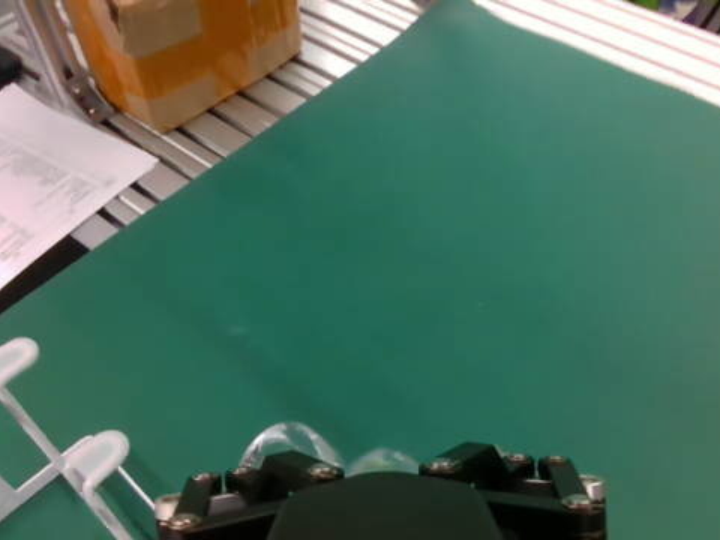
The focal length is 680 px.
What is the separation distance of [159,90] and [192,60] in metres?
0.04

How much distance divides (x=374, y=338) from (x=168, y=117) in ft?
1.07

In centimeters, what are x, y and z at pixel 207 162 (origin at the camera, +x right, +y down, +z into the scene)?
(-14.7, -10.3, 66.3)

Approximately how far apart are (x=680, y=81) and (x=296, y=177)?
0.42 metres

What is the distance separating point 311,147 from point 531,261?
0.24m

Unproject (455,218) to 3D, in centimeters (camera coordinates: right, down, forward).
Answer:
(8.5, -4.6, 60.0)

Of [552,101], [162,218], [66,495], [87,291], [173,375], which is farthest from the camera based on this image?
[552,101]

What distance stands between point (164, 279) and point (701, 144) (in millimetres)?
514

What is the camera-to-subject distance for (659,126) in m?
0.66

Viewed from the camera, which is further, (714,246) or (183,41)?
(183,41)

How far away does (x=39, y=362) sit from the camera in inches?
20.64

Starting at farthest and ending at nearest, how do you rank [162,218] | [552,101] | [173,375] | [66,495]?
[552,101]
[162,218]
[173,375]
[66,495]

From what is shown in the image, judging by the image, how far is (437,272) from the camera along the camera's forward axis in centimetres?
56.3

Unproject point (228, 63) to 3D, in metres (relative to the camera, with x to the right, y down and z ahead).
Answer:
(-0.132, -0.208, 0.696)

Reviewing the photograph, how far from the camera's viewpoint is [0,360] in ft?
1.10

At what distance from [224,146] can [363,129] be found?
139 mm

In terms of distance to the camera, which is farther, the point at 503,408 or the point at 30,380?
the point at 30,380

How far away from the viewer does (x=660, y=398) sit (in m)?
0.48

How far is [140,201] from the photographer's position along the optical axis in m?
0.63

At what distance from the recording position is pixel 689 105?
682 mm

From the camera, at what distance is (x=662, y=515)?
16.95 inches

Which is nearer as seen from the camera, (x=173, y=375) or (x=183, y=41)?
(x=173, y=375)

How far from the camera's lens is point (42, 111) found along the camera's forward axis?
2.350ft
